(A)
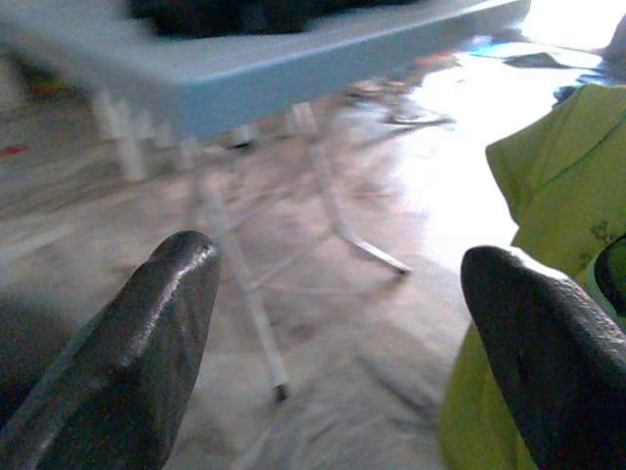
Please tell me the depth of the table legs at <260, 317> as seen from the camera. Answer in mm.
994 millimetres
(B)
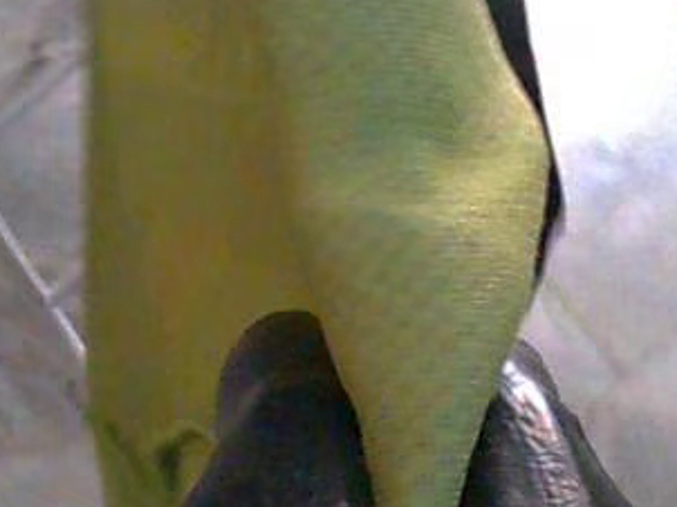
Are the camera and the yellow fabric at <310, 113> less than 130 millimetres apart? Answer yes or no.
yes
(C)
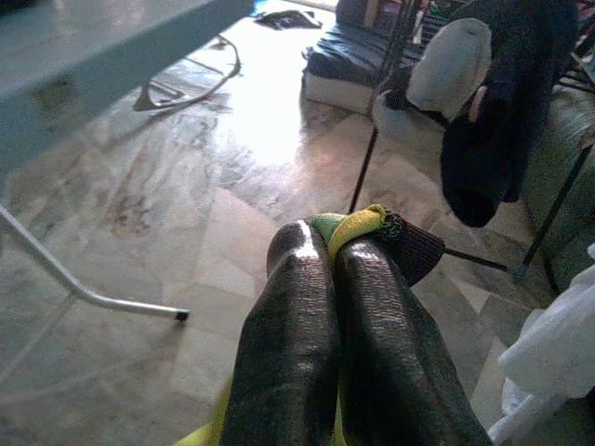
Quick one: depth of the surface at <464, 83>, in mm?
446 millimetres
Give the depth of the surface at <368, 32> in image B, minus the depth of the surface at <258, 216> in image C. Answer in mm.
-1101 millimetres
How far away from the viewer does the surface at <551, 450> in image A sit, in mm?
66 millimetres
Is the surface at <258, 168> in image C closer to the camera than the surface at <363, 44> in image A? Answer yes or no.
no
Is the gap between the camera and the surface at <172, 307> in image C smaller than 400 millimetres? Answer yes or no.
no
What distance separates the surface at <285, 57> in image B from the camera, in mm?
76 millimetres
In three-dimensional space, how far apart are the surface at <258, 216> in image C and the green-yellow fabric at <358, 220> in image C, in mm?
1101 millimetres
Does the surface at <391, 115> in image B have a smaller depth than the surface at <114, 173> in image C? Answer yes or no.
yes
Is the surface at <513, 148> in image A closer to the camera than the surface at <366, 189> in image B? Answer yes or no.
no
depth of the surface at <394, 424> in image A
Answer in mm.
828 millimetres
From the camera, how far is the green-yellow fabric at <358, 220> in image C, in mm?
84 millimetres
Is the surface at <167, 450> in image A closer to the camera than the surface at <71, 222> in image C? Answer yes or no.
yes
